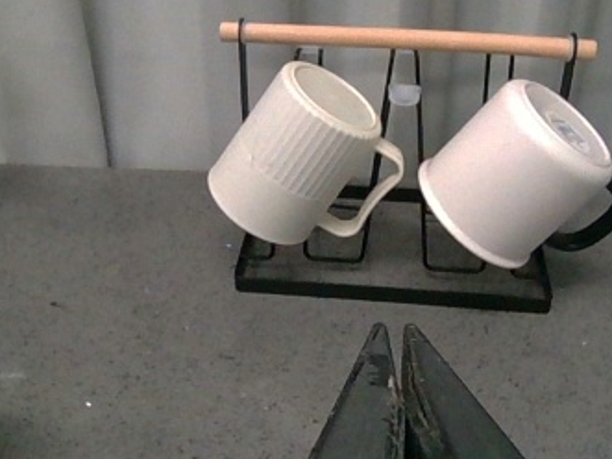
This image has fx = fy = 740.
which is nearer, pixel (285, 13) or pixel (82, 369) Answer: Pixel (82, 369)
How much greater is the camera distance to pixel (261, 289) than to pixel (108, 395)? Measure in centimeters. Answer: 7.7 cm
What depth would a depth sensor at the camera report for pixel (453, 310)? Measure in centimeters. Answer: 52.2 cm
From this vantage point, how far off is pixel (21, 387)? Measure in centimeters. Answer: 46.8 cm
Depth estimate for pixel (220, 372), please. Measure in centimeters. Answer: 47.6 cm
